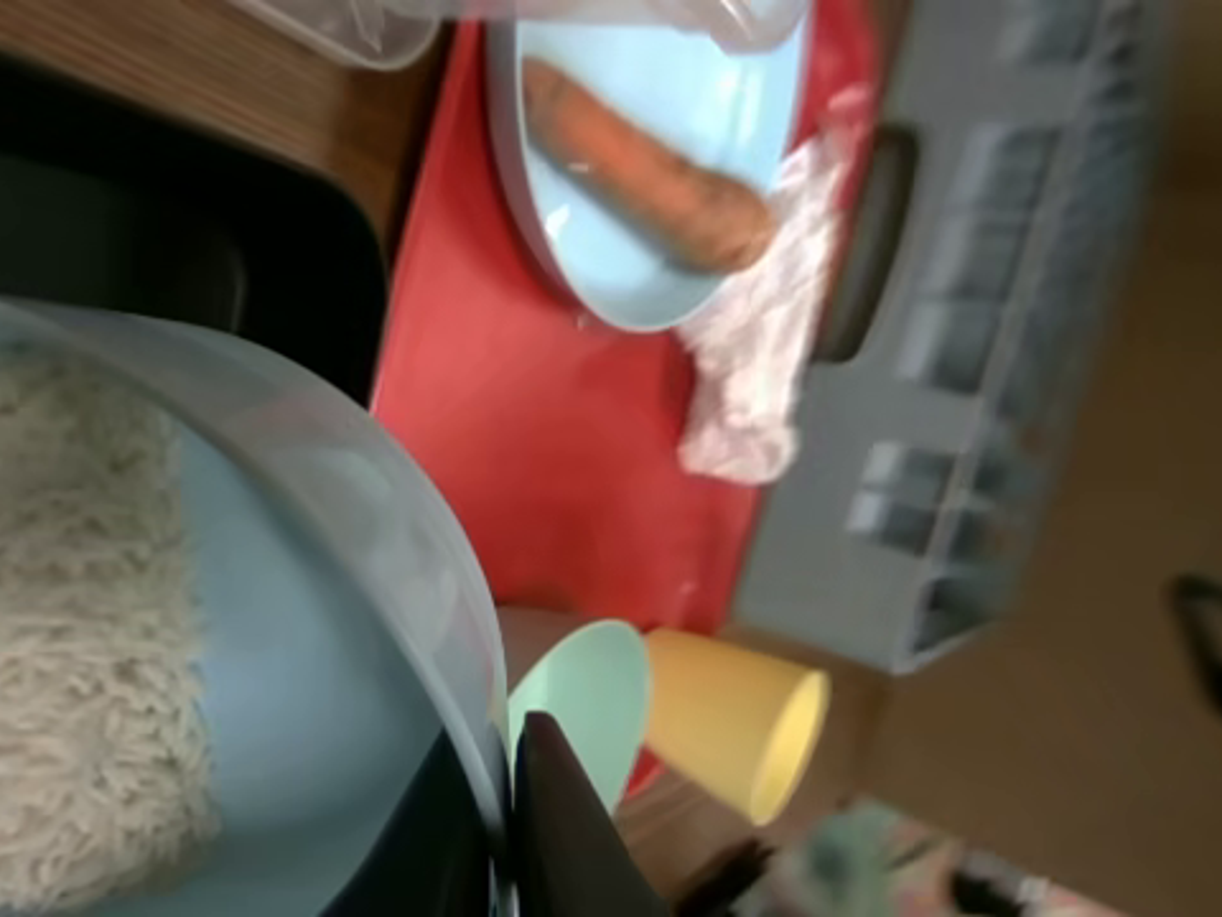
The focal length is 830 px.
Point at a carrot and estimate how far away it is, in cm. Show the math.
Pixel: (691, 205)
Endpoints: (614, 204), (655, 137)
Apparent size = √((655 − 614)² + (204 − 137)²) = 79 px
Actual size ≈ 2.5 cm
Depth = focal length × actual size ÷ apparent size = 830 × 2.5 ÷ 79 = 26.3 cm
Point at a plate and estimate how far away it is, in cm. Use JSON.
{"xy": [714, 100], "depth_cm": 32.9}
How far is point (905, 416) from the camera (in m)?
0.477
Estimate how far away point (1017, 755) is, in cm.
94.2
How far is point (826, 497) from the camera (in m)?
0.497
